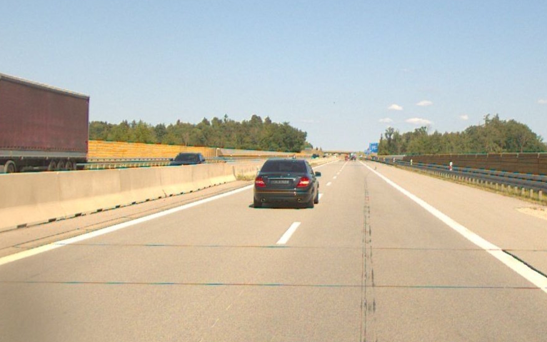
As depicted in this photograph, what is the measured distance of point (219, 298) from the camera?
10730 mm

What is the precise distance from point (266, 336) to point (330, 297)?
93.2 inches

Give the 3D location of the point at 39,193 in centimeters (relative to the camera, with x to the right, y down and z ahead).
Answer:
(-484, 44, 2166)

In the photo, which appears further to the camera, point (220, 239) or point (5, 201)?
point (5, 201)

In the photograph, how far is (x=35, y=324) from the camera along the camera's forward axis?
9.31m

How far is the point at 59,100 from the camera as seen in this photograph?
148 ft

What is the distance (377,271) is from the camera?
43.6ft

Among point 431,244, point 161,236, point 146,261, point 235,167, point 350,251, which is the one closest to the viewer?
point 146,261

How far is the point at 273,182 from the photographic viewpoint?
27.3 meters

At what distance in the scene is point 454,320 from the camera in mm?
9291

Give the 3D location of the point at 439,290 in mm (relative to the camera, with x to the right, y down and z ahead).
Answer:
(1883, 1296, 11338)

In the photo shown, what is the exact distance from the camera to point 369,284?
472 inches

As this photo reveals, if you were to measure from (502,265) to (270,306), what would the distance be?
4965 millimetres

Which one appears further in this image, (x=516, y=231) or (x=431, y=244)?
(x=516, y=231)

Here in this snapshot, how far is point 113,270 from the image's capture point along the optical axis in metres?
13.3

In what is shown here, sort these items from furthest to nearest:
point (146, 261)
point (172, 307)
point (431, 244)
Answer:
1. point (431, 244)
2. point (146, 261)
3. point (172, 307)

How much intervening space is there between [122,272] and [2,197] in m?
7.01

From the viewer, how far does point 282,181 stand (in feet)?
88.8

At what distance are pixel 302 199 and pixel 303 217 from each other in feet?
8.08

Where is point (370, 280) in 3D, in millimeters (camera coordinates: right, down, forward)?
(1166, 1250, 12094)

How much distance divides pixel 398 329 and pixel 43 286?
467 cm

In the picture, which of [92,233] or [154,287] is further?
[92,233]

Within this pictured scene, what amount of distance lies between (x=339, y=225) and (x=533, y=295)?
11.2m
